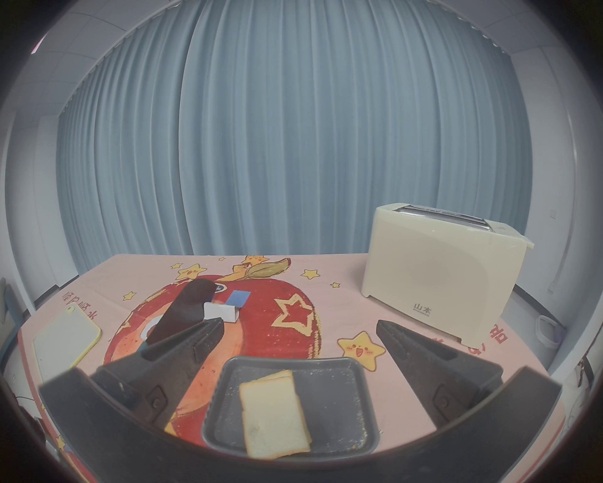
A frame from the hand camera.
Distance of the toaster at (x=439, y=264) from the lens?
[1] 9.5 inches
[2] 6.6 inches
[2] 6.6 inches
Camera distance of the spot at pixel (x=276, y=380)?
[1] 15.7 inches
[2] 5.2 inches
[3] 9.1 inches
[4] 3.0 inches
[2] 5.2 inches
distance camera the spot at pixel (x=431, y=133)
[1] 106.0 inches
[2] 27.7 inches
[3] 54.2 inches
[2] 27.7 inches
